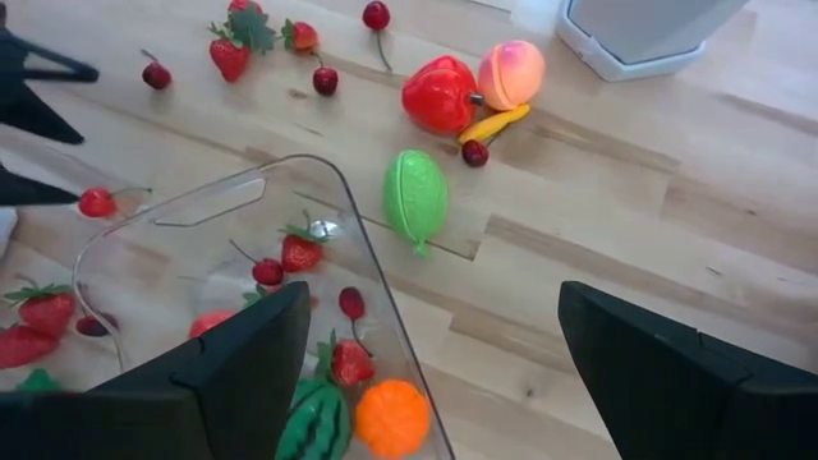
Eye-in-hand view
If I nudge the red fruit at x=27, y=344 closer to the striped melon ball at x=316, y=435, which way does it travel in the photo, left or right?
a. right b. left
a
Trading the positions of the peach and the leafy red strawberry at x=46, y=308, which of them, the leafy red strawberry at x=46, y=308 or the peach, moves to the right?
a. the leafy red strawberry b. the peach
a
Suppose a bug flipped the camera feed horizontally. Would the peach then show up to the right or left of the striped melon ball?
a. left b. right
a
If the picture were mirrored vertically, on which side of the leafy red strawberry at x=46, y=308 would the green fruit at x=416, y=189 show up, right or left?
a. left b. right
b
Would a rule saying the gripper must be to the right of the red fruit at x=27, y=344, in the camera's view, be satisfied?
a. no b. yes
b
